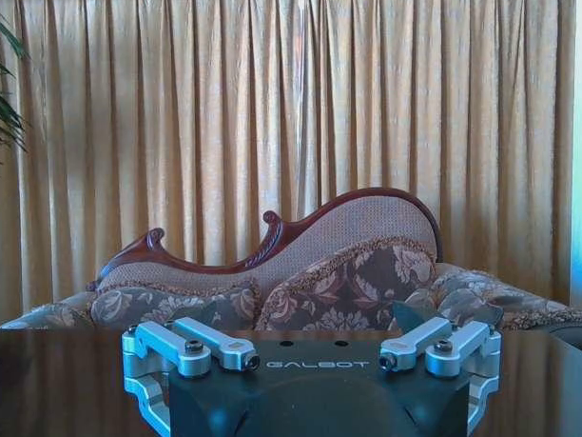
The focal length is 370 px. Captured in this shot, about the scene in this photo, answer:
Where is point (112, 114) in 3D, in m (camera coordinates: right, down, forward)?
(-1.115, -0.649, 2.309)

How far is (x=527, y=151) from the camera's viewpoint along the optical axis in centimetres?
231.2

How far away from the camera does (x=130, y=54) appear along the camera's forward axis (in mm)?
2291

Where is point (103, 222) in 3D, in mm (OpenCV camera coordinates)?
(-1201, 24, 2356)

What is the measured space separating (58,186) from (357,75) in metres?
1.998

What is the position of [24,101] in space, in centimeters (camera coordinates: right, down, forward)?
(-166.8, -73.3, 229.6)

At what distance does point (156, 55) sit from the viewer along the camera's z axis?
229.0 cm

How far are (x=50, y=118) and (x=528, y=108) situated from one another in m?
2.972

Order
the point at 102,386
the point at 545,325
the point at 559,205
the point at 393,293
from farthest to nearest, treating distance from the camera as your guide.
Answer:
the point at 559,205
the point at 393,293
the point at 545,325
the point at 102,386

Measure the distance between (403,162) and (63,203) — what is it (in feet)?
7.084

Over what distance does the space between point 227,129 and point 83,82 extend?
3.135 feet

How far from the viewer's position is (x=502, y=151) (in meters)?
2.309

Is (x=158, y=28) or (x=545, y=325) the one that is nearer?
(x=545, y=325)

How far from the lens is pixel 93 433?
345 millimetres

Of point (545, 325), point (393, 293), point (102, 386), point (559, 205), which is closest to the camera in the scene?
point (102, 386)

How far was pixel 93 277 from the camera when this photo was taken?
239.0 centimetres

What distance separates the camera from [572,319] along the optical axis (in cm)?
91.6

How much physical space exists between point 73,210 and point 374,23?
222.2 centimetres

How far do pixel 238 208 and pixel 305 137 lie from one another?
606 millimetres

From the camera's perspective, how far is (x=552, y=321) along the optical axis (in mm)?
918

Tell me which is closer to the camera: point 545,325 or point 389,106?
point 545,325

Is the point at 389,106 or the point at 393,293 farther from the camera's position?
the point at 389,106

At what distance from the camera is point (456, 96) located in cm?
230.0
